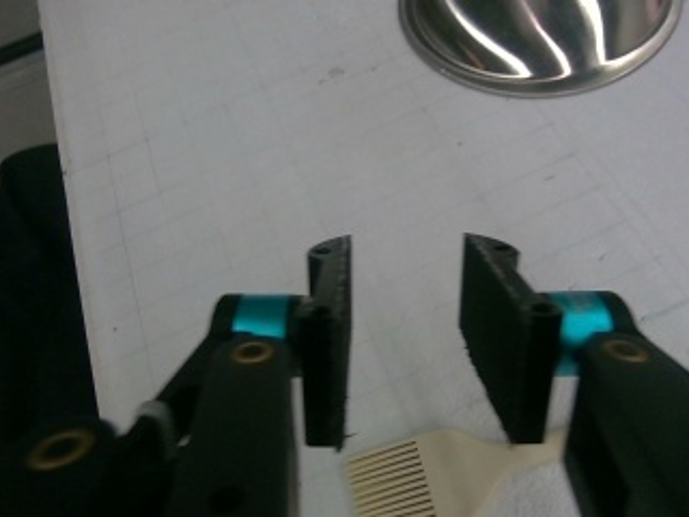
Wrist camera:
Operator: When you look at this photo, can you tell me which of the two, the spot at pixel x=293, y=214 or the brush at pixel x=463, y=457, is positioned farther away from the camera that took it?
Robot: the spot at pixel x=293, y=214
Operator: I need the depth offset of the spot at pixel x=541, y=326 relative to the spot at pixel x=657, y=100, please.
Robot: -0.142 m
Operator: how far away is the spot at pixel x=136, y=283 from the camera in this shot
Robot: 0.227 m
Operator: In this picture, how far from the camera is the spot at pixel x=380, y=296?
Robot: 0.201 m
